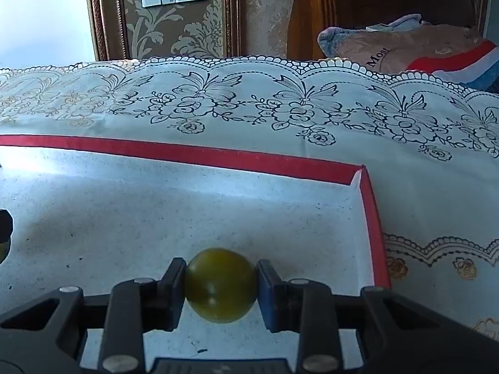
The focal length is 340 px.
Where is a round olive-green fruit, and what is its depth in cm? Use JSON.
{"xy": [219, 292], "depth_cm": 12.1}
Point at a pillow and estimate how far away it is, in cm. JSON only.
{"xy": [404, 44], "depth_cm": 89.1}
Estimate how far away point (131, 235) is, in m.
0.21
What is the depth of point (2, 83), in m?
0.48
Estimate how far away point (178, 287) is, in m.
0.11
